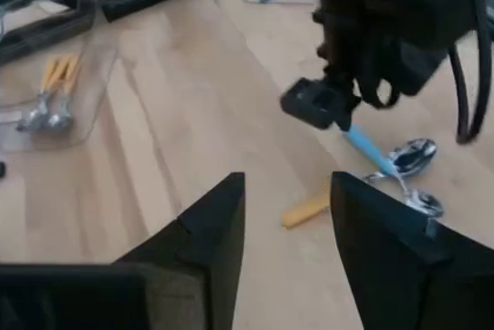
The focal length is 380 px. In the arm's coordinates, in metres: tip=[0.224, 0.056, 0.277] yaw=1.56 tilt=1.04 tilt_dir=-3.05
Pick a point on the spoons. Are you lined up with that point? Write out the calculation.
Spoons: at (371, 148)
Spot straight below the gripper: below the image
Offset right in the image ~ 0.086 m
Offset up in the image ~ 0.205 m
Image right, in the arm's axes = (cos(yaw), sin(yaw)) = (cos(1.56), sin(1.56)) = (0.011, 1.000)
Image up, in the arm's axes = (-sin(yaw), cos(yaw)) = (-1.000, 0.011)
Move = offset right * image right + offset up * image up = 0.086 * (0.011, 1.000) + 0.205 * (-1.000, 0.011) = (-0.204, 0.088) m
New position = tip + move = (0.224, 0.056) + (-0.204, 0.088) = (0.020, 0.144) m
Distance to move = sqrt((-0.204)**2 + 0.088**2) = 0.222 m
Lined up (within 0.02 m)? 0.222 >= 0.02, so no
